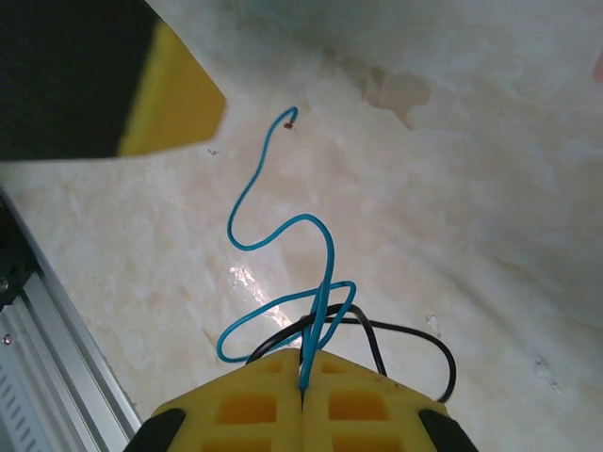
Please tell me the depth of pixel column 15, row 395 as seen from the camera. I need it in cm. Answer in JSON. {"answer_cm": 32.0}
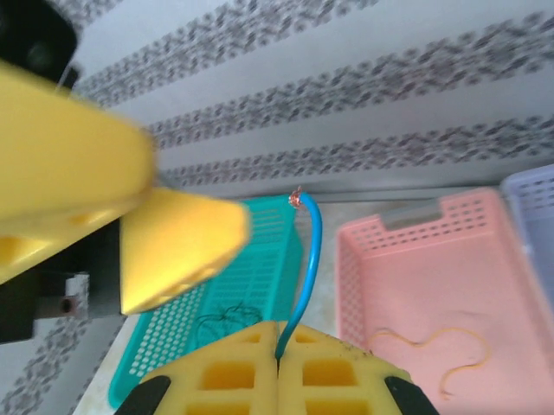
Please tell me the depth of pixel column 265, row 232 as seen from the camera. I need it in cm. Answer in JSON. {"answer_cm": 63.6}
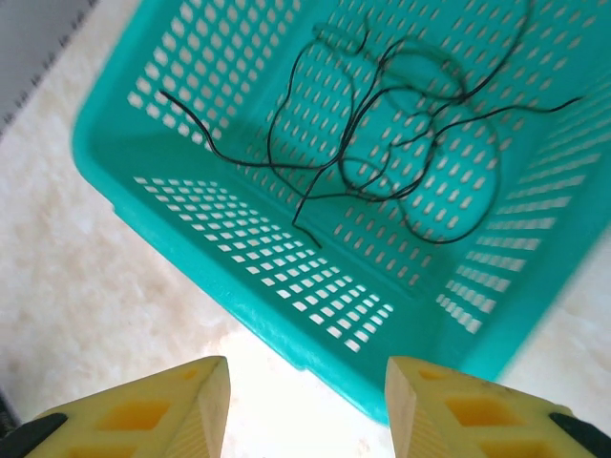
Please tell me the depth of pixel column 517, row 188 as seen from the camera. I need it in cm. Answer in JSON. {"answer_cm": 21.9}
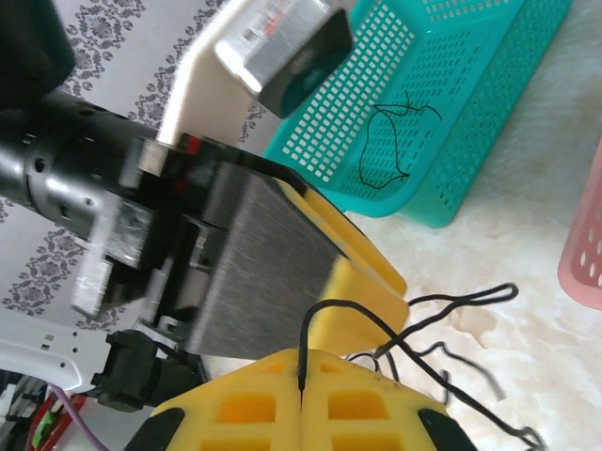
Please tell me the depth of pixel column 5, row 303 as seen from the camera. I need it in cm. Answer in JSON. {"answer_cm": 64.7}
